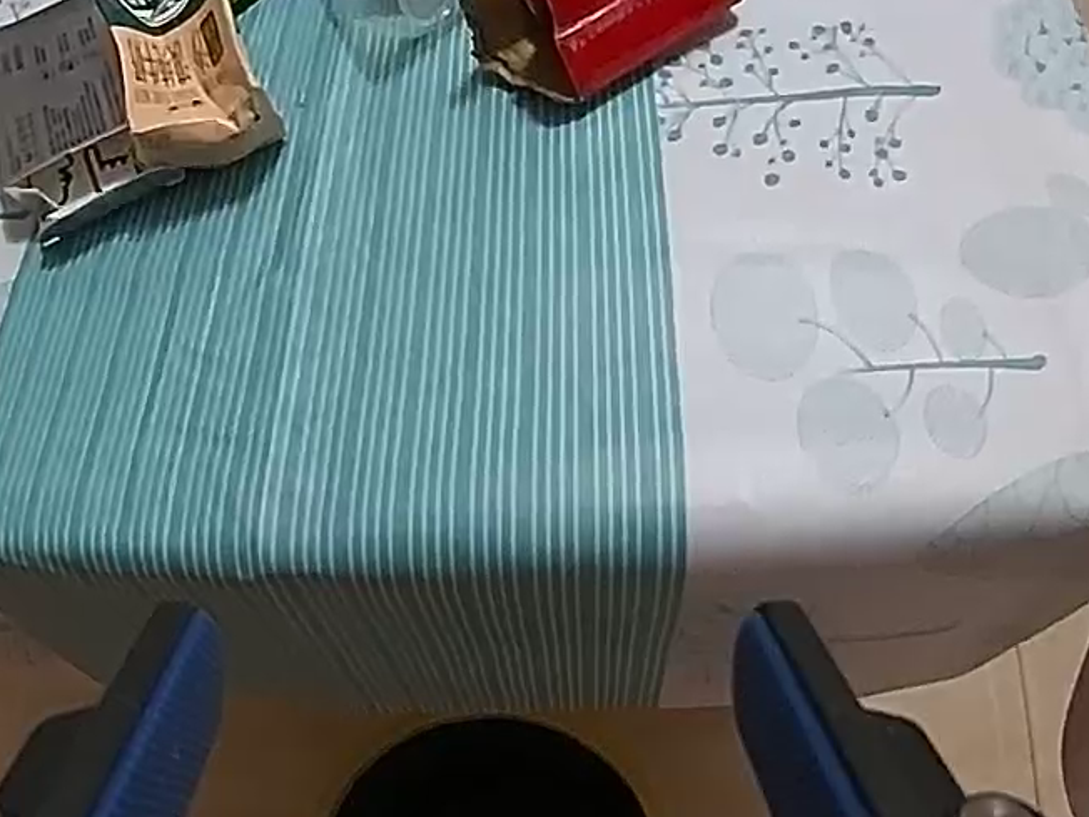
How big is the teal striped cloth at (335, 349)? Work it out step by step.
True span ≈ 23.5 cm
Edge pixels: (295, 692), (371, 50)
Span in pixels = √((371 − 295)² + (692 − 50)²) = 646 px
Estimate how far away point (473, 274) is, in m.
0.315
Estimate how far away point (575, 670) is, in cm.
31.8
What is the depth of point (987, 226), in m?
0.300
